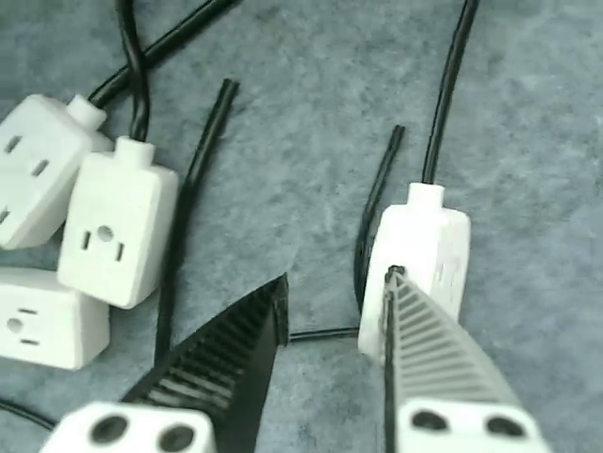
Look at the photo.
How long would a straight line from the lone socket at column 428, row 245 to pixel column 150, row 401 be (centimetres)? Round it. ~8 cm
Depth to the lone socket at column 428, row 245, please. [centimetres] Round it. ~12 cm
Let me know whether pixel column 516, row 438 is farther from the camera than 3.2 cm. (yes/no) yes
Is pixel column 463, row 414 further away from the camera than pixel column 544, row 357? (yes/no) no
